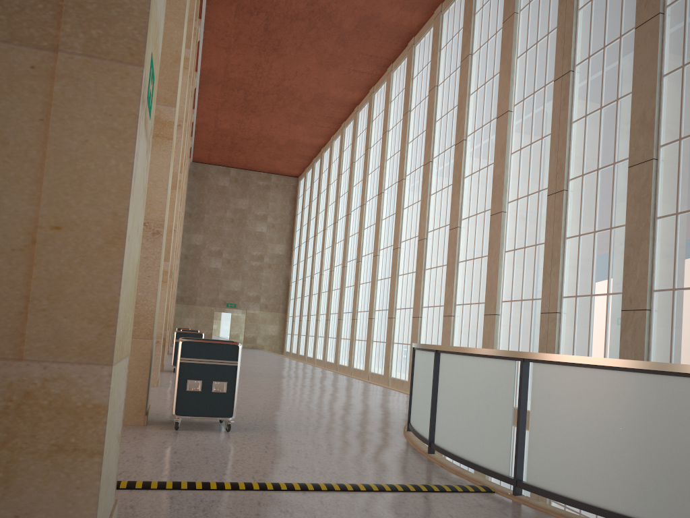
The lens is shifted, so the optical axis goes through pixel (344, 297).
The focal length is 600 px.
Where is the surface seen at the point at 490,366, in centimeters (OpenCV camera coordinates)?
(195, 92, 799)

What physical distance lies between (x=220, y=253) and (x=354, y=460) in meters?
50.6

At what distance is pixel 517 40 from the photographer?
808 inches

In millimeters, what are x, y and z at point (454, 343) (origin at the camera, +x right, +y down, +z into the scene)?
(4235, 1759, 23064)

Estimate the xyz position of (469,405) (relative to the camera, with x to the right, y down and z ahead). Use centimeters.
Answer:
(175, 150, 837)

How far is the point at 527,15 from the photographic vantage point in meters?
20.1

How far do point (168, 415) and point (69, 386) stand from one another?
8036 mm

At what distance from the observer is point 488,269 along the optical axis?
20711mm

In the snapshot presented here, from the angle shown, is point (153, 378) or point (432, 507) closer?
point (432, 507)

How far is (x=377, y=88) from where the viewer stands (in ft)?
119

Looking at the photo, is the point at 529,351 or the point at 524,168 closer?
the point at 529,351

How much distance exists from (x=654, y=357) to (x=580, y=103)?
25.2ft

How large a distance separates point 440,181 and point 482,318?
24.6 feet

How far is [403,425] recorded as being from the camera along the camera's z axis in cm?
1280

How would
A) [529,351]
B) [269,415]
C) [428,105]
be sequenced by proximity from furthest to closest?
1. [428,105]
2. [529,351]
3. [269,415]

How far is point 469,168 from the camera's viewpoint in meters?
23.2

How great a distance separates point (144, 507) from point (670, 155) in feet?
43.3

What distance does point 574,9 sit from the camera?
56.9 ft

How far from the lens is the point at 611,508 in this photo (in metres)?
6.14

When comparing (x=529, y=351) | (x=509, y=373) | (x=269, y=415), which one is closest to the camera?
(x=509, y=373)

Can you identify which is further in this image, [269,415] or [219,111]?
[219,111]

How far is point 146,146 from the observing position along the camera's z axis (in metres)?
4.99

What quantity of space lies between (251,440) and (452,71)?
21020 mm
